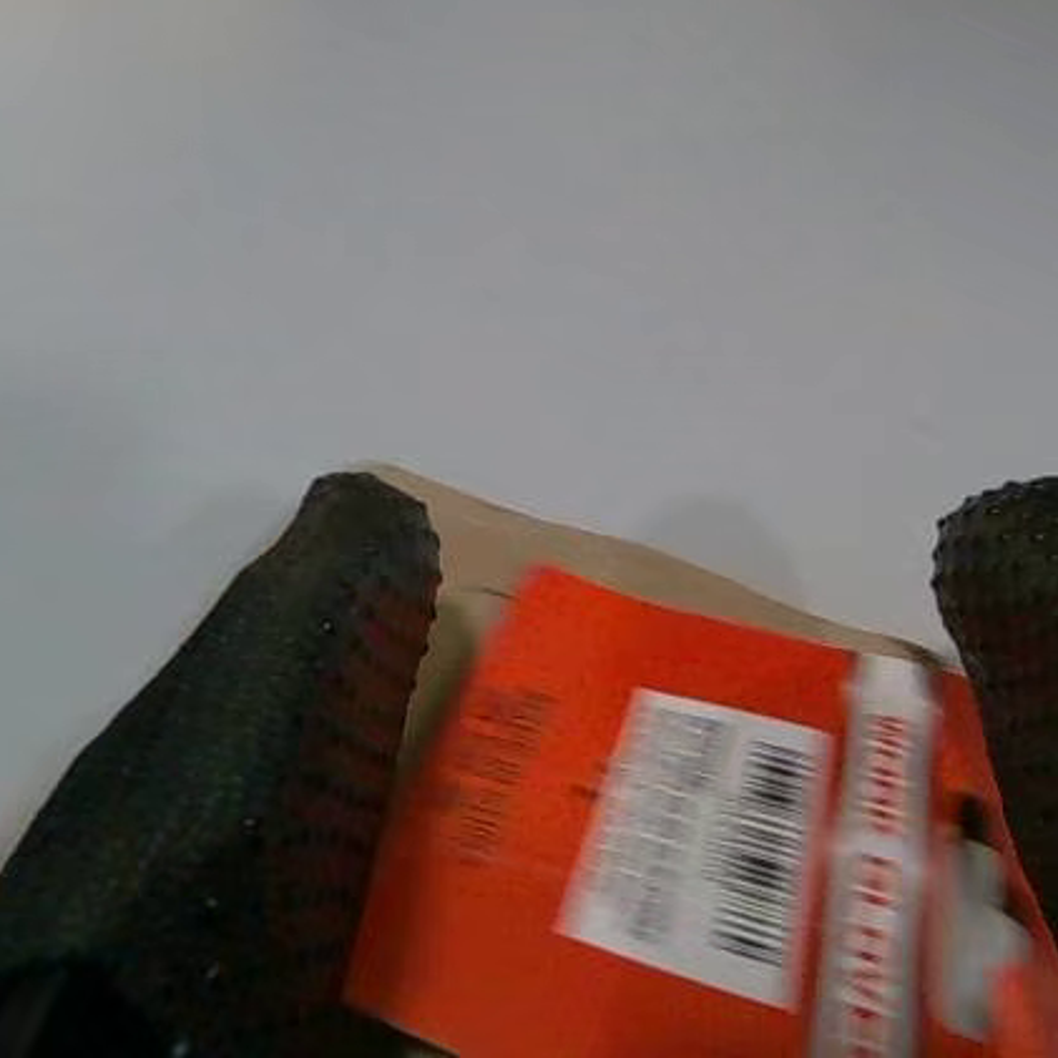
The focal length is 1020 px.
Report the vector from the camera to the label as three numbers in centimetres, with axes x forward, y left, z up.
(8.9, -0.6, -3.8)

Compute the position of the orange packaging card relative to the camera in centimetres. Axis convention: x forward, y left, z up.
(9.2, -0.3, -3.5)

